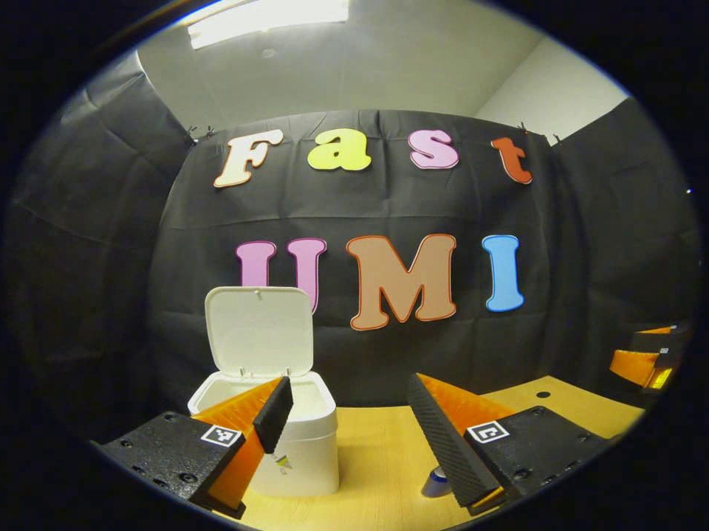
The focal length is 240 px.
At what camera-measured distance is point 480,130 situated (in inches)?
27.13

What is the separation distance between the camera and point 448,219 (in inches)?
25.88

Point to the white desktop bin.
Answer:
[291, 450]

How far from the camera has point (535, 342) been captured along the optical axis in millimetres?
584

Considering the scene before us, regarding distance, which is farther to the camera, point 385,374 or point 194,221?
point 194,221

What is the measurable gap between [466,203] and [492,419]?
0.722m

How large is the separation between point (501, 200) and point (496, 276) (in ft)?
0.962

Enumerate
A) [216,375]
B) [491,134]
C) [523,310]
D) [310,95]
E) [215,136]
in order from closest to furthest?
[216,375] → [523,310] → [491,134] → [215,136] → [310,95]

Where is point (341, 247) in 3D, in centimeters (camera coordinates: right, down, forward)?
(-3.7, -5.8, 66.1)

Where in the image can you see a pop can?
[435,483]

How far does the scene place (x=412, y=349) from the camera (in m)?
0.634

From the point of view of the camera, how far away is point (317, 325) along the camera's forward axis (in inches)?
25.64

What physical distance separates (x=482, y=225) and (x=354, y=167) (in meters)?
0.468

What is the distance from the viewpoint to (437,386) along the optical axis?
0.117 m

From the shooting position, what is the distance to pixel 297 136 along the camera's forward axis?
0.769 metres

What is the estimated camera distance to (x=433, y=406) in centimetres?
9.5

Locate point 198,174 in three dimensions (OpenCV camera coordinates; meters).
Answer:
(-0.667, -0.448, 0.765)

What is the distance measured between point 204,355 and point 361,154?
38.11 inches

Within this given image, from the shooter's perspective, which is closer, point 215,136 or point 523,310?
point 523,310
